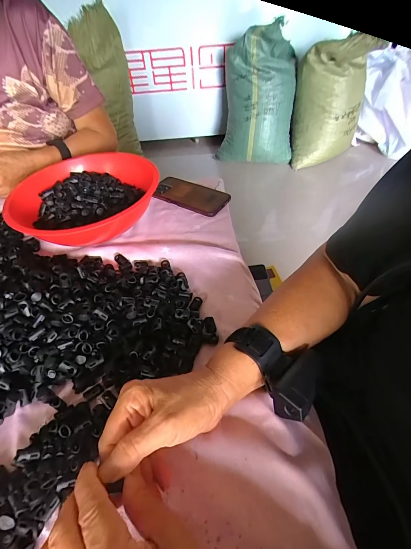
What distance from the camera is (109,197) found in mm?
489

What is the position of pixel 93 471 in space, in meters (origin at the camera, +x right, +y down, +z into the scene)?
(-0.082, 0.145, 0.207)

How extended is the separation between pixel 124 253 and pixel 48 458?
279 mm

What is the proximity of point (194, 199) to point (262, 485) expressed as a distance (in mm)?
452

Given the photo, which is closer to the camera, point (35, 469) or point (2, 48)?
point (35, 469)

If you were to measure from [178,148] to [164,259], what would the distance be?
1617mm

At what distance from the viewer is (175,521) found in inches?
7.67

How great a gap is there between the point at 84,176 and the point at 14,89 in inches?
11.61

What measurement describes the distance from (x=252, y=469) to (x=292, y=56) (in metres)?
1.920

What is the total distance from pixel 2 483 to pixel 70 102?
0.696m

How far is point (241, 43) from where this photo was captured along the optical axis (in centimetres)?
145.9

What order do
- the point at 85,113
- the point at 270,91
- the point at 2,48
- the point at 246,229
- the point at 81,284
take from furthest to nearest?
the point at 246,229 → the point at 270,91 → the point at 85,113 → the point at 2,48 → the point at 81,284

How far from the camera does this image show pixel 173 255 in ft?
1.470

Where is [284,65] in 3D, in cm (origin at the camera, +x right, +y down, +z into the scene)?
(42.1, -111.4, 150.7)

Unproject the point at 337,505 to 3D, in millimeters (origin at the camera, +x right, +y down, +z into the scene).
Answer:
(121, 212, 260)

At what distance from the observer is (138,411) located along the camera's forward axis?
0.237 meters

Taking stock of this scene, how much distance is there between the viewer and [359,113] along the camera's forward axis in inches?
58.26

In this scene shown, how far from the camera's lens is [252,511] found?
24.0 cm

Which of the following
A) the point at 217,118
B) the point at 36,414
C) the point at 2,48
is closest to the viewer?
the point at 36,414

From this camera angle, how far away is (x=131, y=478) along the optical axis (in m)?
0.211

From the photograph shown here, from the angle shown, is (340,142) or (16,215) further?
(340,142)

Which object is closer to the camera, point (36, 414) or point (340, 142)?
point (36, 414)

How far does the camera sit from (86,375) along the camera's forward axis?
1.050 ft
